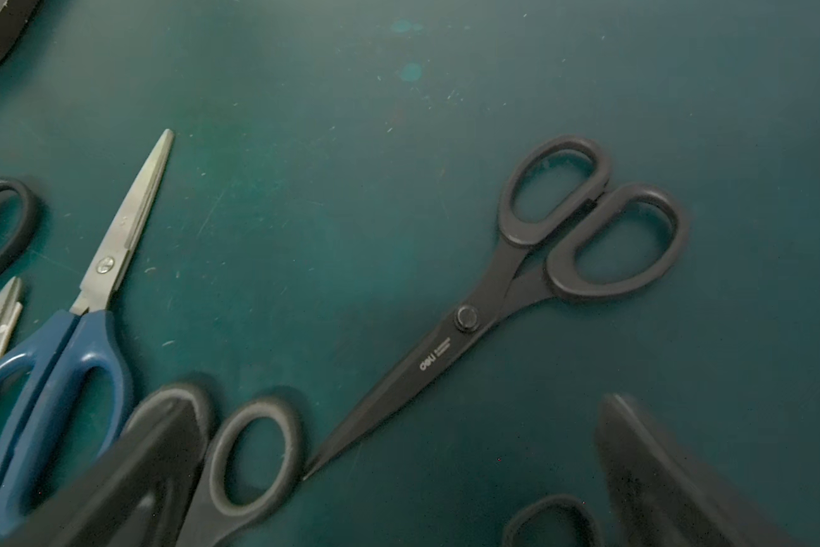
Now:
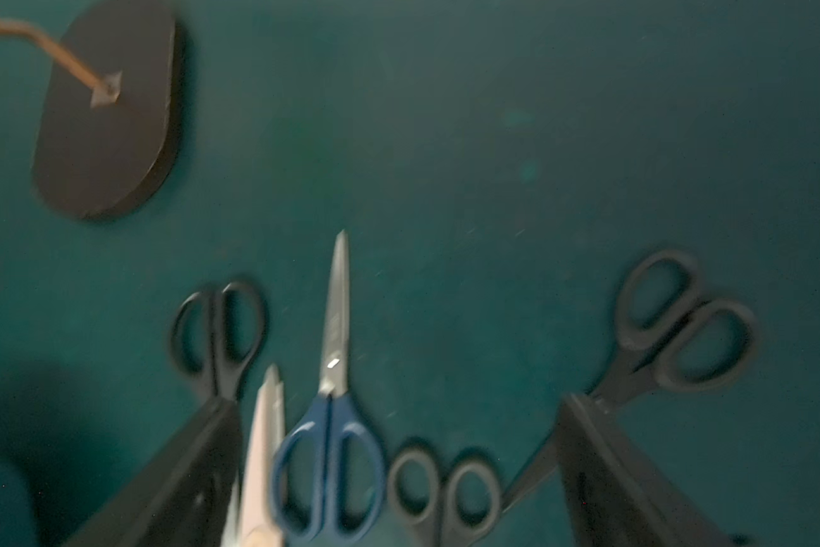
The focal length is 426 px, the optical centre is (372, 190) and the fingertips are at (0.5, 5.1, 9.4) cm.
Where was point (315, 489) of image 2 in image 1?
out of view
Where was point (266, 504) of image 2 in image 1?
out of view
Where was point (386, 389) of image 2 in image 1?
[171, 309]
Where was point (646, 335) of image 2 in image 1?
[534, 228]
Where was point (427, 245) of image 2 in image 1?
[271, 146]
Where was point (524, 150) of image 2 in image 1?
[409, 55]
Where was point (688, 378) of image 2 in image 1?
[596, 280]
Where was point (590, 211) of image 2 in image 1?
[478, 108]
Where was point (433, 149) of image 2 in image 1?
[304, 57]
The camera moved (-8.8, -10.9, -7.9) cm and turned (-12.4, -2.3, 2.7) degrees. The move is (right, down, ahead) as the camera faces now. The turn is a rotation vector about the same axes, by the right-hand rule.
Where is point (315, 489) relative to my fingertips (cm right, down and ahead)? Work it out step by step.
Same point in image 1: out of view, so can't triangulate
Estimated depth ≈ 25.6 cm
Right of the camera ≈ -3.5 cm
Down from the camera ≈ 16.7 cm
Offset = (right, down, depth) - fingertips = (-3.5, 16.7, 25.6) - (0.5, 5.1, 9.4) = (-4.0, 11.6, 16.2) cm
Between the fingers? no
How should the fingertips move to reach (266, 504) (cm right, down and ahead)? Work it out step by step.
Same point in image 1: out of view, so can't triangulate
Estimated depth ≈ 25.2 cm
Right of the camera ≈ -6.4 cm
Down from the camera ≈ 17.4 cm
Offset = (right, down, depth) - fingertips = (-6.4, 17.4, 25.2) - (0.5, 5.1, 9.4) = (-6.9, 12.3, 15.8) cm
Between the fingers? no
